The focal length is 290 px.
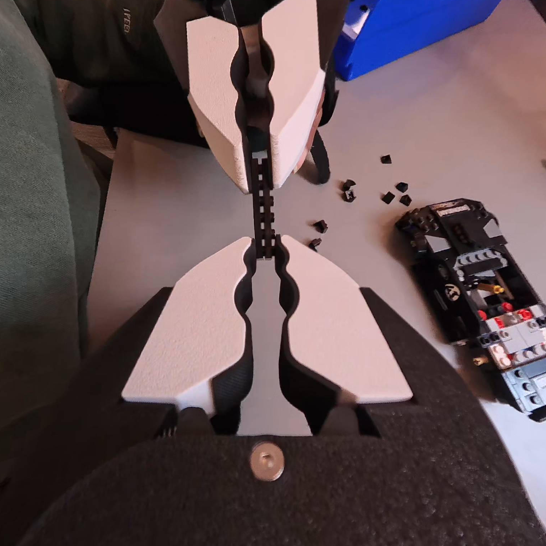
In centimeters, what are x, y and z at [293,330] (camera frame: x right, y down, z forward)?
(0.5, 1.6, 8.1)

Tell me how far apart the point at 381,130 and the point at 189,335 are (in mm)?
309

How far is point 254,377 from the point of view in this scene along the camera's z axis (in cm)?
20.3

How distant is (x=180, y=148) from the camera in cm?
26.9

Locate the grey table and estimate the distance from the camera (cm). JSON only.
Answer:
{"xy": [407, 123], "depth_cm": 30.7}

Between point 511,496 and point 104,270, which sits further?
point 104,270

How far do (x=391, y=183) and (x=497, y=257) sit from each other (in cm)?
10.8

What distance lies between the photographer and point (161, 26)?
140mm

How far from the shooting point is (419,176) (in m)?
0.28

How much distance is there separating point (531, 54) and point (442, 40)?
0.394ft

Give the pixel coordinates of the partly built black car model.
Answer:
[474,298]

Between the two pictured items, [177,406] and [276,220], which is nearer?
[177,406]

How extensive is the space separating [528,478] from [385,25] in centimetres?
38.6

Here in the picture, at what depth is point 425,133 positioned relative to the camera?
0.999 ft

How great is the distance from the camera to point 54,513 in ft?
0.15

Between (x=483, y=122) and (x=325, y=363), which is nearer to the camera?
(x=325, y=363)

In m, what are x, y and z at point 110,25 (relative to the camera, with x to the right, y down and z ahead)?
(-0.139, -0.210, 0.232)

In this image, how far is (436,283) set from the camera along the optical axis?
0.23 metres

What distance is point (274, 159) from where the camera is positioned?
125 mm
